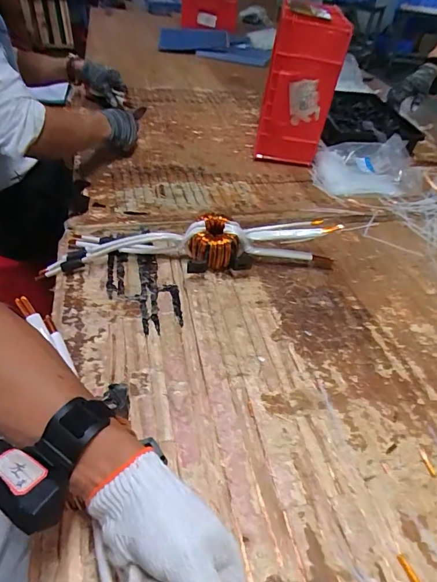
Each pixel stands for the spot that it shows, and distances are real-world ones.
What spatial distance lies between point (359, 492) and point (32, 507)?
12.24 inches

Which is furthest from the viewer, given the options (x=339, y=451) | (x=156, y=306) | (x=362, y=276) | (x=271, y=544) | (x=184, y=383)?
(x=362, y=276)

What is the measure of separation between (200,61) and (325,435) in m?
1.497

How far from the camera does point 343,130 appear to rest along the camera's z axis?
0.986 m

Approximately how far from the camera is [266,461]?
1.342ft

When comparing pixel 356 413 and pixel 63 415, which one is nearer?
pixel 63 415

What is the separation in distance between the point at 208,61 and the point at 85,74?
0.617 meters

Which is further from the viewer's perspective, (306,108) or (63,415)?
(306,108)

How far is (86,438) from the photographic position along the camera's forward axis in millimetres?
289

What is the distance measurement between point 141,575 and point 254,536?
141mm

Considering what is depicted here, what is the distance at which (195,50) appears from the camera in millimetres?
1514

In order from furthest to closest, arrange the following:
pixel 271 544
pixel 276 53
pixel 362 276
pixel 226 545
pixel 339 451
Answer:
pixel 276 53 > pixel 362 276 > pixel 339 451 > pixel 271 544 > pixel 226 545

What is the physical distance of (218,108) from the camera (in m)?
1.154

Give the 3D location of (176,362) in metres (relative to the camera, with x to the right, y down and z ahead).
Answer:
(-0.054, 0.092, 0.490)

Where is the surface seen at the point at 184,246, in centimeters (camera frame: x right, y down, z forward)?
(-5.6, -7.2, 62.3)

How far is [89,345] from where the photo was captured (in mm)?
494

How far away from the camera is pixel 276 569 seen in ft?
1.115

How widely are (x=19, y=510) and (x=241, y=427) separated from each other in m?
0.243

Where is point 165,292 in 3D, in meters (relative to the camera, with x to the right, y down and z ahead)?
(-0.081, 0.002, 0.576)

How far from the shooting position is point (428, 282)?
654 millimetres

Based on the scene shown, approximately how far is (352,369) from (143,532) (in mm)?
348

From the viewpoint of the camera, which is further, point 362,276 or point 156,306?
point 362,276

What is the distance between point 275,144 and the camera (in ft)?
2.861
